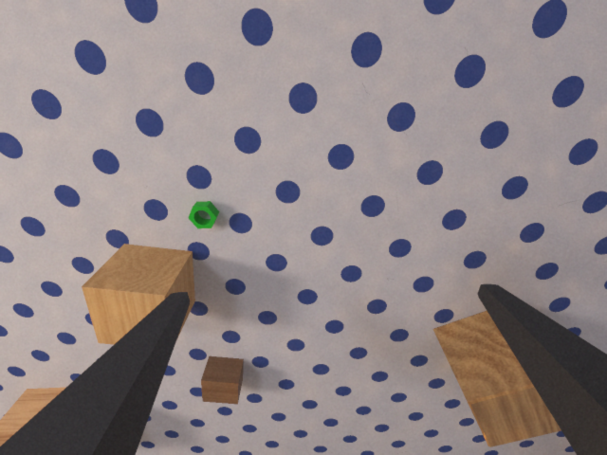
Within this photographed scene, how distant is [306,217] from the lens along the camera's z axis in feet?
0.663

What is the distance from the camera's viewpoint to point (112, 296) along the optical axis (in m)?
0.175

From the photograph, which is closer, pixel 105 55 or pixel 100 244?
pixel 105 55

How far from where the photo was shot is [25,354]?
272 mm

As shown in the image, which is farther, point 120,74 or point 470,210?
point 470,210

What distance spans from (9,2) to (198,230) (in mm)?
147

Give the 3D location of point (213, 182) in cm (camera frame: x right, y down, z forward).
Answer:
(-5.7, -2.9, 19.1)

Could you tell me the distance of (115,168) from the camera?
18.7 centimetres

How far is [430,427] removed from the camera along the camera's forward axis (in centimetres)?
32.5

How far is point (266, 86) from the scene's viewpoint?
0.163 metres

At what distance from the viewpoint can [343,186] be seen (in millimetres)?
191

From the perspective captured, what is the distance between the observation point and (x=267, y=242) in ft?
0.695

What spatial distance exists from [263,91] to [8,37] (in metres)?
0.132

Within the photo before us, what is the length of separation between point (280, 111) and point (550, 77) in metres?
0.146

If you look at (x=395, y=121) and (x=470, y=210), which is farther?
(x=470, y=210)

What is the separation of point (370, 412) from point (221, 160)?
29.4cm

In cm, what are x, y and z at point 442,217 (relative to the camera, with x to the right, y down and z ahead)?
(9.3, -0.7, 20.1)
